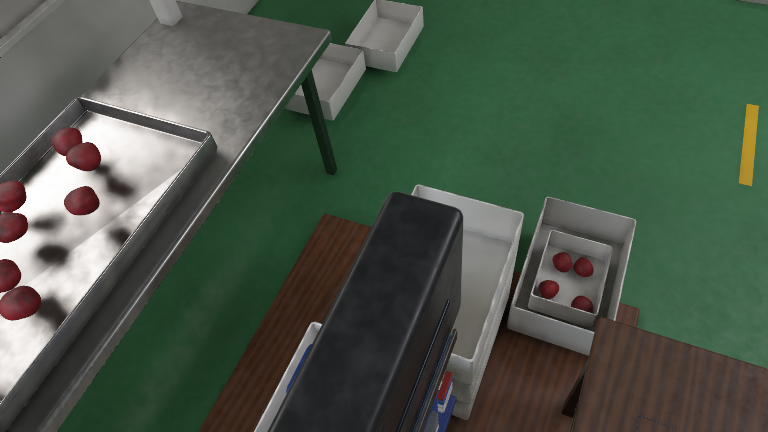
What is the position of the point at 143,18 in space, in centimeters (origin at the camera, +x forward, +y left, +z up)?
(323.2, 138.7, 113.9)

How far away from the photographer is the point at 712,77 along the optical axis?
10.824 ft

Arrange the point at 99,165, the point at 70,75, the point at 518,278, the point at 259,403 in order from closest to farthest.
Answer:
1. the point at 99,165
2. the point at 259,403
3. the point at 518,278
4. the point at 70,75

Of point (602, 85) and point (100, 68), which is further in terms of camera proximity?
point (602, 85)

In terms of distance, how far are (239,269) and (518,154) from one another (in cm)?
162.4

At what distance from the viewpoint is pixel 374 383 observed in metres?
0.721

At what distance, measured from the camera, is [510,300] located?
2547 millimetres

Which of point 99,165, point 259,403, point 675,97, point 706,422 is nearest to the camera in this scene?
point 706,422

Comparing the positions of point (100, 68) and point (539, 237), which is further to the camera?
point (100, 68)

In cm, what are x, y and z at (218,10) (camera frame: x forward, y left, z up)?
(260.0, 76.8, 95.3)

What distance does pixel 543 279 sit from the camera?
2.569 metres

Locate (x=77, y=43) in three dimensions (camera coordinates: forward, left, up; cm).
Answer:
(288.1, 157.6, 88.7)

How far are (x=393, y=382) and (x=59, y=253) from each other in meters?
1.585

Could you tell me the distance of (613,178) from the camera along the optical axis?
2.953m

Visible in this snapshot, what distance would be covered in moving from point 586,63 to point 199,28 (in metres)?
2.291

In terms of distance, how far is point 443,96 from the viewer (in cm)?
342.6

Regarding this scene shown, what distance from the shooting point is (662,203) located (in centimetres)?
283.5

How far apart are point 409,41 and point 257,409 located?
7.764ft

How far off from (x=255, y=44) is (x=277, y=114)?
0.423m

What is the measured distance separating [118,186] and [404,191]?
4.844 ft

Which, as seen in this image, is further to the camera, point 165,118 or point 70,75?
point 70,75

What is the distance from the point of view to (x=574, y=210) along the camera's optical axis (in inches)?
101.66

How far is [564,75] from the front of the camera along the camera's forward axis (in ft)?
11.249
